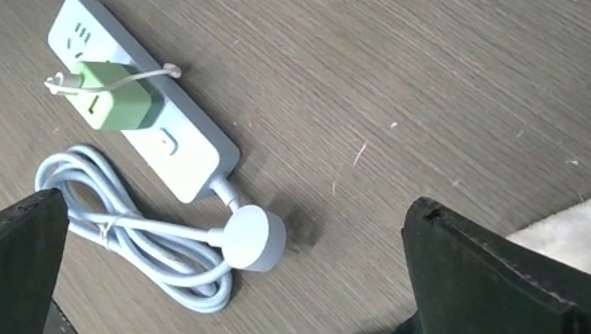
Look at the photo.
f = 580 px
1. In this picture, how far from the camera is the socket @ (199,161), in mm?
It's 348mm away.
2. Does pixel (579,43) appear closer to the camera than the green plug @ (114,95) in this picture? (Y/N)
Y
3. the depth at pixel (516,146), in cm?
It's about 29.0cm away.
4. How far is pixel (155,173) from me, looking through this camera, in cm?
I'd estimate 40.3cm.
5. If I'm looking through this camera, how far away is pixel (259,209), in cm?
Roughly 32.0cm.
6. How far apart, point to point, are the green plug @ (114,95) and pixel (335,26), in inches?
They're about 5.2in apart.
